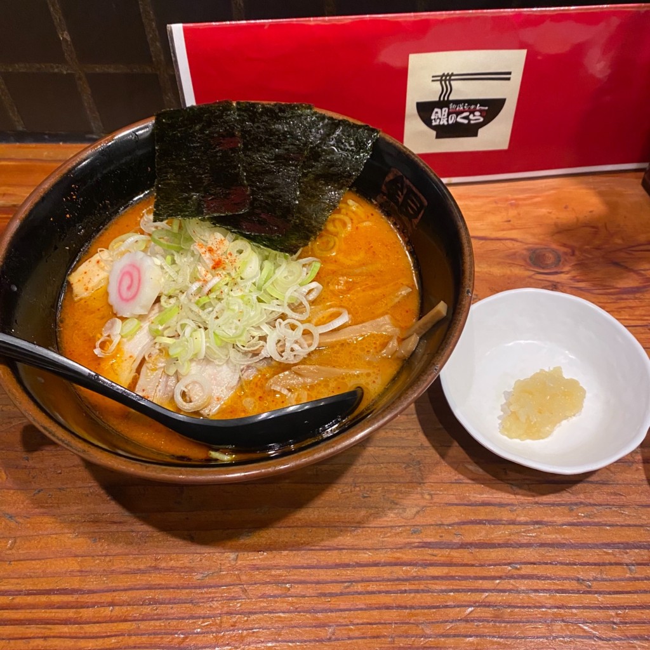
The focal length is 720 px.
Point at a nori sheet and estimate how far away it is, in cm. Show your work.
Position in the image: (263, 167)
Opposite edges: (156, 165), (362, 167)
Size in the image = √((362 - 156)² + (167 - 165)²) = 206 px
Real size ≈ 9.7 cm
Depth = focal length × real size / size in the image = 720 × 9.7 / 206 = 33.9 cm
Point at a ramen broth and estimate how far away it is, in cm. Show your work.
Position in the image: (344, 282)
Opposite edges: (79, 389), (417, 285)
Size in the image = √((417 - 79)² + (389 - 285)²) = 354 px
Real size ≈ 16.4 cm
Depth = focal length × real size / size in the image = 720 × 16.4 / 354 = 33.4 cm
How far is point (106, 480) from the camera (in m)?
0.312
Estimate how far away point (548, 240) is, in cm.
39.4
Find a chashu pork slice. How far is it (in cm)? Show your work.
Position in the image: (216, 381)
Opposite edges: (206, 416), (219, 364)
Size in the image = √((219 - 206)² + (416 - 364)²) = 54 px
Real size ≈ 2.4 cm
Depth = focal length × real size / size in the image = 720 × 2.4 / 54 = 32.0 cm
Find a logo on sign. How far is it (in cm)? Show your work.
Position in the image: (462, 100)
Opposite edges: (405, 127), (523, 66)
Size in the image = √((523 - 405)² + (127 - 66)²) = 133 px
Real size ≈ 7.2 cm
Depth = focal length × real size / size in the image = 720 × 7.2 / 133 = 39.0 cm
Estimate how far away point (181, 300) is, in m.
0.330
